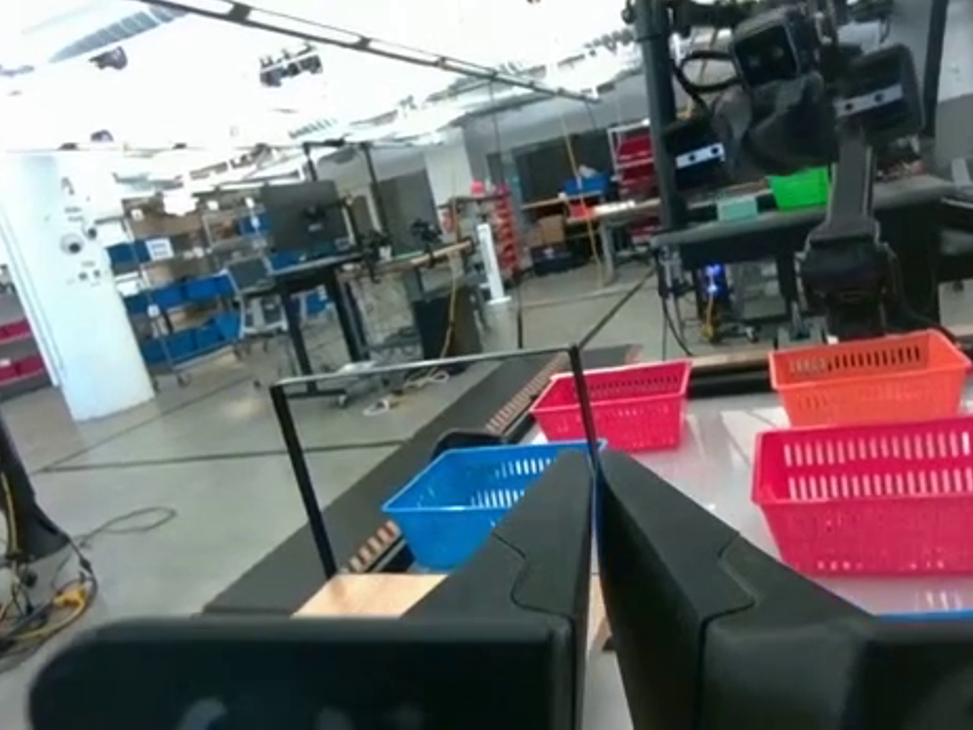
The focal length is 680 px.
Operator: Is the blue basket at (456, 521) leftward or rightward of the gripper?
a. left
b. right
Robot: a
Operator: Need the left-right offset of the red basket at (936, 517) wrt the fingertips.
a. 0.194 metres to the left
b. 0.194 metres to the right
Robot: b
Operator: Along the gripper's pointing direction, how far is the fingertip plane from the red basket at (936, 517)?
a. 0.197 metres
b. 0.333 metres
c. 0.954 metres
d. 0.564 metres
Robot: a
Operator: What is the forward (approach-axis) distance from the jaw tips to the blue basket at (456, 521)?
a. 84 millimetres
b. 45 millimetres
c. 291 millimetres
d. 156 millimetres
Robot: c
